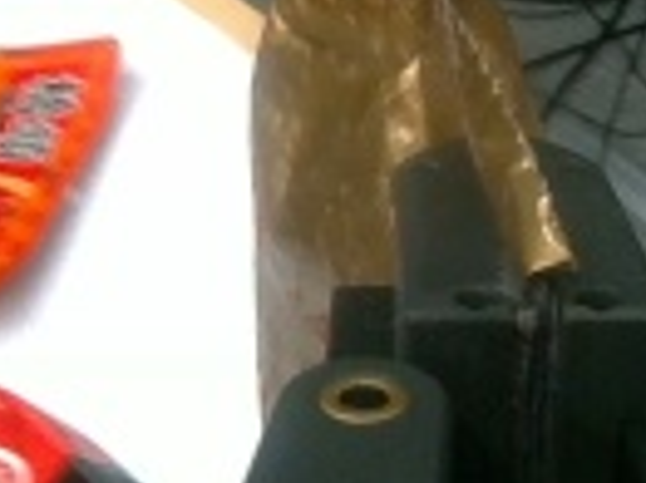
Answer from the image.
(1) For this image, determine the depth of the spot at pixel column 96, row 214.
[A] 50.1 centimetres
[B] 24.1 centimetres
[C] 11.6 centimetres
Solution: [A] 50.1 centimetres
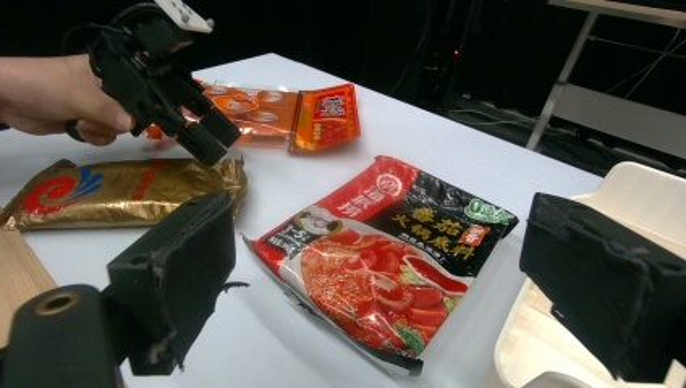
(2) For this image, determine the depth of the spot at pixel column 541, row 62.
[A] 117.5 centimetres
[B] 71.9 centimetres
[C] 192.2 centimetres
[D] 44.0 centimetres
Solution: [C] 192.2 centimetres
